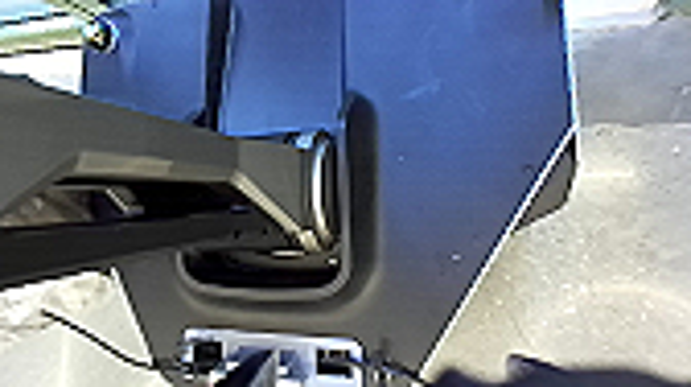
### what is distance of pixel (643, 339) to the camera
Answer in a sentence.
Judging by eye, pixel (643, 339) is 22.8 inches from the camera.

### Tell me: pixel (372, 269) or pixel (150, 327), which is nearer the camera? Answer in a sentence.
Between pixel (372, 269) and pixel (150, 327), the one more in the foreground is pixel (372, 269).

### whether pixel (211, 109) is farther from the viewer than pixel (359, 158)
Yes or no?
Yes

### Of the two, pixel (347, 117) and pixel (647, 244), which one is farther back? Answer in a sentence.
Of pixel (347, 117) and pixel (647, 244), the one with the larger depth is pixel (647, 244).

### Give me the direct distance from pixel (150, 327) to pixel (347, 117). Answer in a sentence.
A straight line from pixel (150, 327) to pixel (347, 117) would be 14.6 inches long.

